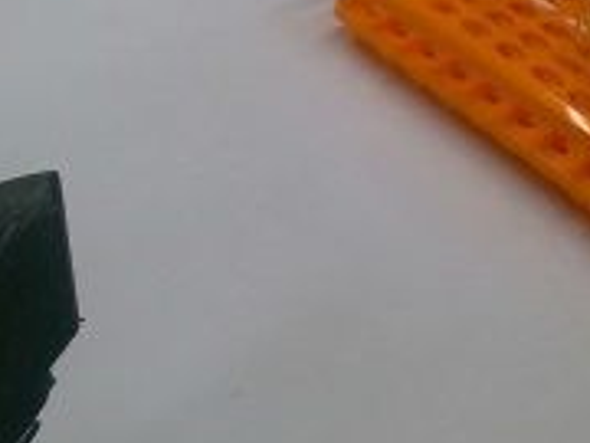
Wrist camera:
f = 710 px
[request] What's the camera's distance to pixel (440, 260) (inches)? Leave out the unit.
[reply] 12
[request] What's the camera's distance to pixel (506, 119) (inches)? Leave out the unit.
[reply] 14
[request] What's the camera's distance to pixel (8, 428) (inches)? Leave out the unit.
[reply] 3
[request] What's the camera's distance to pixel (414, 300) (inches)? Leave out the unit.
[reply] 11
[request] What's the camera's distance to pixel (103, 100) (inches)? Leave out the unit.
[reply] 13
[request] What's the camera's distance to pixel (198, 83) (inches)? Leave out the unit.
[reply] 14
